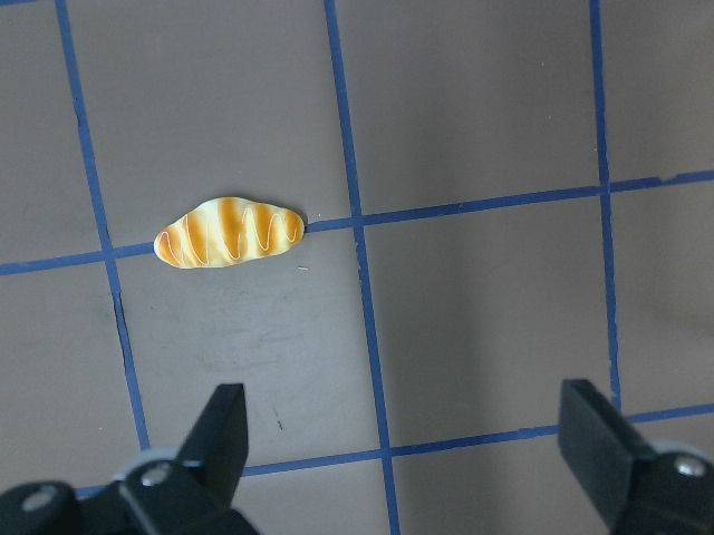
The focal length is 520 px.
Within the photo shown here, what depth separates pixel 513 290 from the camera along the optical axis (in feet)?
1.69

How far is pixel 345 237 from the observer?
1.646 ft

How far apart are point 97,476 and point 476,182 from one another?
1.576 ft

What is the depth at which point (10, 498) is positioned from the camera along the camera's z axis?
92 mm

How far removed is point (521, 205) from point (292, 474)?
0.35 m

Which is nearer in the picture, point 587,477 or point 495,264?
point 587,477

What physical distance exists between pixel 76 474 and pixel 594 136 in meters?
0.61

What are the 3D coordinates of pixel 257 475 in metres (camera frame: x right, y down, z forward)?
(-0.111, 0.214, 0.533)

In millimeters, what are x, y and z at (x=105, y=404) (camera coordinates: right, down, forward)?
(-259, 138, 518)

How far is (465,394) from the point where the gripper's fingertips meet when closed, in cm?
38.9

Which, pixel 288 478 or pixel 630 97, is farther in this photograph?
pixel 288 478

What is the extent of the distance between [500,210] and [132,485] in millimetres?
452

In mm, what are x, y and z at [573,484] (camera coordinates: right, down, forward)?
(217, 228, 544)

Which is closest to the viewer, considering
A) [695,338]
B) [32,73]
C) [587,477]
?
[587,477]

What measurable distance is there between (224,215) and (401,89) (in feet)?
0.65

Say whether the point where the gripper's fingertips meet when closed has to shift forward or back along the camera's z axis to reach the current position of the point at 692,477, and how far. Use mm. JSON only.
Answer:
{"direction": "back", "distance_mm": 64}

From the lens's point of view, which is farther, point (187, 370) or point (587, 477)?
point (187, 370)

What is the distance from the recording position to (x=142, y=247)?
0.50m

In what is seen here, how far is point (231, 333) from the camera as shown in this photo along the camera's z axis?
0.51 meters

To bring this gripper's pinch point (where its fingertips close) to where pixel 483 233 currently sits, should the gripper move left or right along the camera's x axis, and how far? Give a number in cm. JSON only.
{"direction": "right", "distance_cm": 10.2}

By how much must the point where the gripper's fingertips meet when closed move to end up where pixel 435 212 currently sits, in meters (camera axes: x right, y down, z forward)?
(0.055, -0.090, 0.342)

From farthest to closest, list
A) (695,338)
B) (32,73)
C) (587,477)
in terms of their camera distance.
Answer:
(695,338), (32,73), (587,477)

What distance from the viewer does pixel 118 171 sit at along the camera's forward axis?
487 millimetres

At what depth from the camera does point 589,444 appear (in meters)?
0.12

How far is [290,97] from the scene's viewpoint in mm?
482

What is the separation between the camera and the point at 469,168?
496mm

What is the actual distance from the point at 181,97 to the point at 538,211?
13.85 inches
